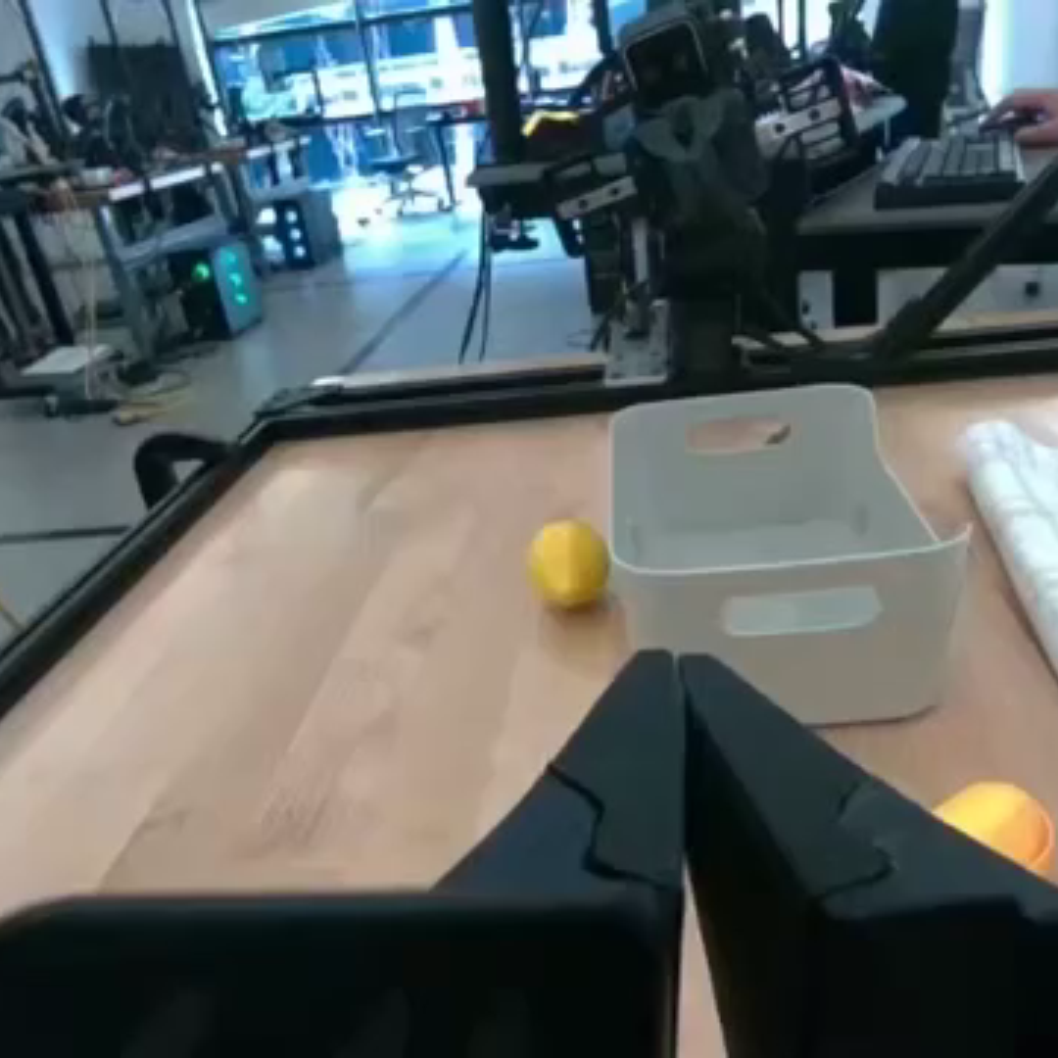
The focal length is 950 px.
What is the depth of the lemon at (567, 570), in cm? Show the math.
True size ~ 4.4 cm
Edges: (567, 521), (567, 606)
Apparent size = 606 - 521 = 85 px
Distance from the camera = focal length * true size / apparent size = 950 * 4.4 / 85 = 49.2 cm
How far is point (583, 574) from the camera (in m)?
0.474
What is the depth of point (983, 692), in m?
0.394
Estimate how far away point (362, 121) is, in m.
4.820
